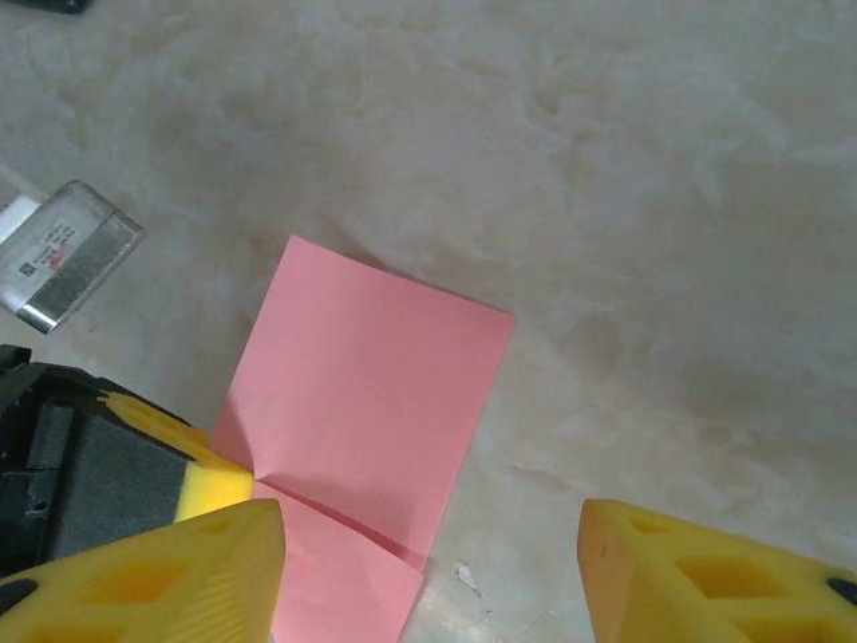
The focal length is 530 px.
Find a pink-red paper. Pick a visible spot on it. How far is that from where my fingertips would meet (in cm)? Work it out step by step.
Where the fingertips would meet: pixel (432, 526), depth ≈ 9.3 cm
Pink-red paper: pixel (362, 385), depth ≈ 21.8 cm
Forward = object depth - fingertip depth = 21.8 - 9.3 = 12.5 cm
Right of the fingertips ≈ -2.8 cm
Down from the fingertips ≈ -1.1 cm
Distance = √(forward² + right² + down²) = √(12.5² + (-2.8)² + (-1.1)²) = 12.9 cm
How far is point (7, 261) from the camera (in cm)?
14.7
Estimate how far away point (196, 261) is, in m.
0.262
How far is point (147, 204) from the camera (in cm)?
27.9
